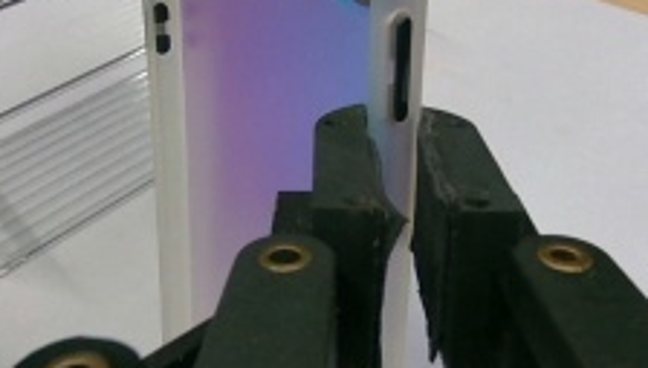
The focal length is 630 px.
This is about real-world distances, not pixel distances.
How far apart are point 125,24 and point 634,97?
33.0cm

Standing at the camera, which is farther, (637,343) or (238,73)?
(238,73)

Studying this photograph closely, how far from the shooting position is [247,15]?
0.387 ft

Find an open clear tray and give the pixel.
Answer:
[18, 123]

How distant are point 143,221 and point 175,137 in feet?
0.567

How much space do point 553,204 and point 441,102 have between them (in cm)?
9.0

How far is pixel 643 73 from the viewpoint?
35.7 cm

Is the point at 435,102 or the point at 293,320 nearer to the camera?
the point at 293,320

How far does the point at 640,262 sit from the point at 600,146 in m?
0.074

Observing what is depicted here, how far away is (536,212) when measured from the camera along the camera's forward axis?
0.286 metres

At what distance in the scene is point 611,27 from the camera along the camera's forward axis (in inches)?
15.55

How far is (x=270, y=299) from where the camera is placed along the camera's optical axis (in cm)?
6.5

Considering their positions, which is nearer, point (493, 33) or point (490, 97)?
point (490, 97)

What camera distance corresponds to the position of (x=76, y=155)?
13.18 inches

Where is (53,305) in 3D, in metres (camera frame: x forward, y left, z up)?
(0.268, 0.111, -0.050)

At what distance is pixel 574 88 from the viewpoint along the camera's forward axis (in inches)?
13.82

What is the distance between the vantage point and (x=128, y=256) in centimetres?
28.4

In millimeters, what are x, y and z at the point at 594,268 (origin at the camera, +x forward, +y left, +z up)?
(69, -29, -9)

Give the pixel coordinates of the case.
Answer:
(279,18)
